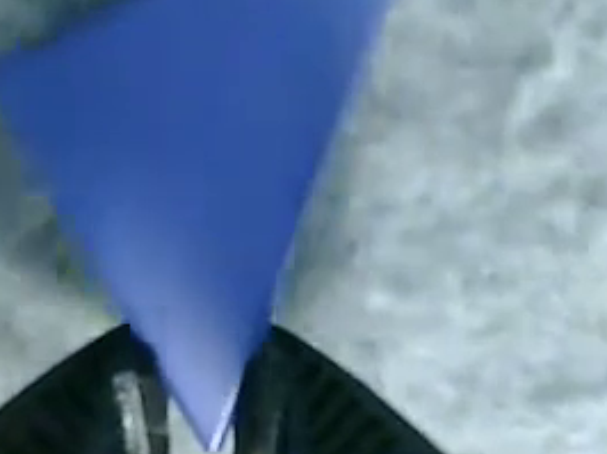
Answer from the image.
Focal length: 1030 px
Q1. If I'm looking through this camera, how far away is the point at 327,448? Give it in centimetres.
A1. 10.4cm

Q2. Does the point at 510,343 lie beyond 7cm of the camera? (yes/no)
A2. yes

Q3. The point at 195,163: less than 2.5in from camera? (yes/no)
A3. no

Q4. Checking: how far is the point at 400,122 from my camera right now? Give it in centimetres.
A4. 11.1cm

